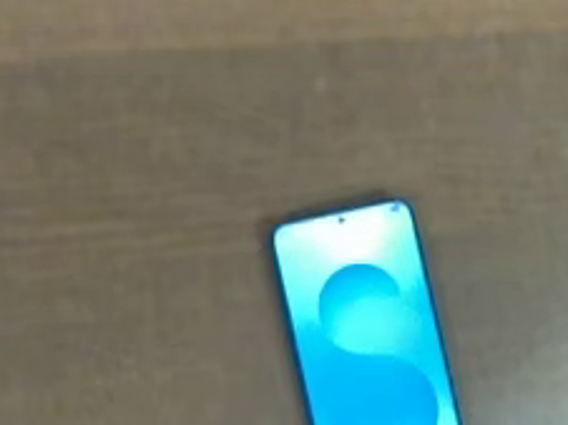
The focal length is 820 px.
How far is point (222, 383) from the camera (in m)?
0.40
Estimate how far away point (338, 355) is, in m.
0.41
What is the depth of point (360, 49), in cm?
43.5
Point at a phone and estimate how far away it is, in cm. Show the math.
Pixel: (350, 267)
Edge pixels: (303, 382), (443, 350)
Span in the image = sqrt((443 - 303)^2 + (382 - 350)^2) = 144 px
True span ≈ 7.3 cm
Distance from the camera = focal length * true span / span in the image = 820 * 7.3 / 144 = 41.6 cm
